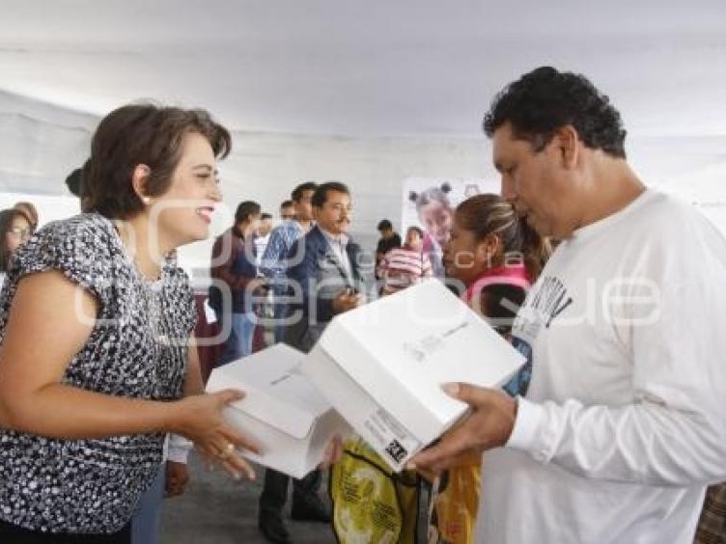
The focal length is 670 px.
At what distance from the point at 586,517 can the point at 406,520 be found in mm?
1033

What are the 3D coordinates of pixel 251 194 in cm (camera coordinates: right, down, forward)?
(-120, -84, 720)

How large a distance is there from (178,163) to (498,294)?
0.92 meters

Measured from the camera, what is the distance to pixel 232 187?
716cm

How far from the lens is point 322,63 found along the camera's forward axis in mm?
3906

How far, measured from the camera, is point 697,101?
4644mm

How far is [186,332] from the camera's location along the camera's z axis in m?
1.39

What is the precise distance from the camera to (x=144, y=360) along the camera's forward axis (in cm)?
118

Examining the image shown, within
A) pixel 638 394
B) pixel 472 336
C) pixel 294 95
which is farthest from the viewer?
pixel 294 95

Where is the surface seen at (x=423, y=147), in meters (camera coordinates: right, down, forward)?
(0.62, -1.29, 6.94)

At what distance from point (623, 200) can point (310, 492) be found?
8.14 feet

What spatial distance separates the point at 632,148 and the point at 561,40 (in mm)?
3451

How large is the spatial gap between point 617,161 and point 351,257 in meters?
2.77

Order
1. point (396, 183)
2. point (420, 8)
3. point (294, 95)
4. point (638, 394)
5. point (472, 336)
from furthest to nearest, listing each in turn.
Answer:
point (396, 183) → point (294, 95) → point (420, 8) → point (472, 336) → point (638, 394)

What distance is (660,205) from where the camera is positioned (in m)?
0.98

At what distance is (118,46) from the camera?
3.70m

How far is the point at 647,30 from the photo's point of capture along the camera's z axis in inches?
116

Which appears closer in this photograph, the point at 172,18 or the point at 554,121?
the point at 554,121

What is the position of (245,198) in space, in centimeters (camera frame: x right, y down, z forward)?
(-126, -80, 719)

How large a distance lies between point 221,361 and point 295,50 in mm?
2507

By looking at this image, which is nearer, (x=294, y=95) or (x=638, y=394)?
(x=638, y=394)

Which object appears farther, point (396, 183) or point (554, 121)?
point (396, 183)

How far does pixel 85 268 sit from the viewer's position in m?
1.04
